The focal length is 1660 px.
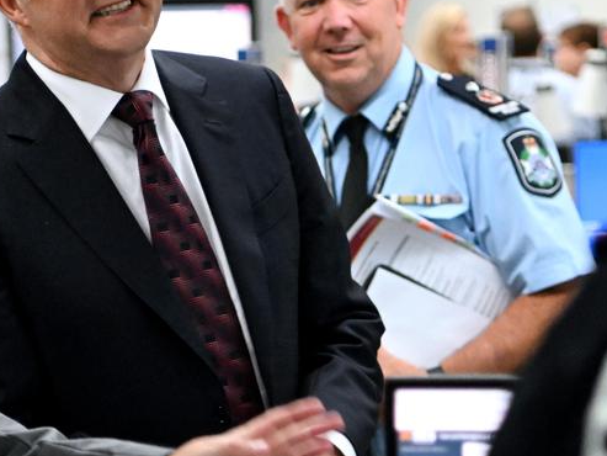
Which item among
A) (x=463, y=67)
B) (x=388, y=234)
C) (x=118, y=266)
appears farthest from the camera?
(x=463, y=67)

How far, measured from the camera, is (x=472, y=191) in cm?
278

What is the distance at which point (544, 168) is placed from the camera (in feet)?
9.09

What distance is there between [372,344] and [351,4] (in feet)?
3.24

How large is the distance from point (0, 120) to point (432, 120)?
1040mm

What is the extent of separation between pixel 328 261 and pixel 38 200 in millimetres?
375

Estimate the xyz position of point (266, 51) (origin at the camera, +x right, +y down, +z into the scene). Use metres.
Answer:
(-0.22, -1.07, 10.07)

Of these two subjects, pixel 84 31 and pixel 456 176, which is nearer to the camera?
pixel 84 31

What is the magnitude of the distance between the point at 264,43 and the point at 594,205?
5.58m

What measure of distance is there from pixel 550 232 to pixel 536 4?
345 inches

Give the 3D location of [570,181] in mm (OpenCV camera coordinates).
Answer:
(797, -138, 4931)

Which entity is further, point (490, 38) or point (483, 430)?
point (490, 38)

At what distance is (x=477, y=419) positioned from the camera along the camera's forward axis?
213cm

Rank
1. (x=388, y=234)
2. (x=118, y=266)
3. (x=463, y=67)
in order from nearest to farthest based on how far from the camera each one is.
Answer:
(x=118, y=266) < (x=388, y=234) < (x=463, y=67)

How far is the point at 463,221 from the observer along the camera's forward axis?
2.79 metres

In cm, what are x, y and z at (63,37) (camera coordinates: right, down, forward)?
(-28, -23, 198)

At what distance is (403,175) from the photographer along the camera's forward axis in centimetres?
281

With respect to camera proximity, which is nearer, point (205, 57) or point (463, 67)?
point (205, 57)

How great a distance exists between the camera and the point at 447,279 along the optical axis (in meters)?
2.68

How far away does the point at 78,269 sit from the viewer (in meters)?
1.90

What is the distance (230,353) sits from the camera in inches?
76.0

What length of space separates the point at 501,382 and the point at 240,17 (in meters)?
7.81

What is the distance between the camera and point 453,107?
2855mm
